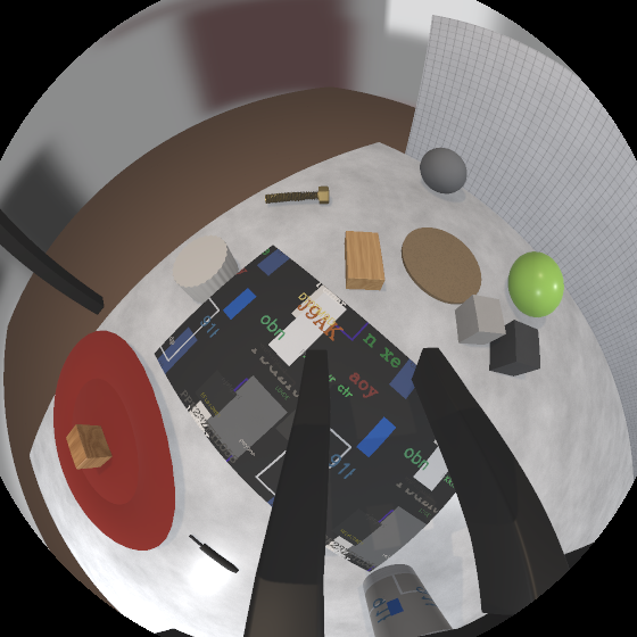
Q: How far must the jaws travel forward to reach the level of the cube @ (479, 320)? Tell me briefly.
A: The cube @ (479, 320) lies ahead of the gripper tips, along the gripper axis, by 5 centimetres.
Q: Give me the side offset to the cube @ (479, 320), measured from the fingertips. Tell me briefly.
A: Relative to the jaws, the side-to-side position of the cube @ (479, 320) is 10 centimetres right.
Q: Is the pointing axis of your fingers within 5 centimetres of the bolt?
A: no
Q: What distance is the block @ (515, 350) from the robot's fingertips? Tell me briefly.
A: Right now, the block @ (515, 350) is 14 centimetres from the gripper tips.
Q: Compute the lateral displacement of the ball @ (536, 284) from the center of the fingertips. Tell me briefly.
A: Relative to the jaws, the side-to-side position of the ball @ (536, 284) is 17 centimetres right.
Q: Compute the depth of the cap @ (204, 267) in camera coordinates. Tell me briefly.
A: The depth of the cap @ (204, 267) is 16 centimetres.
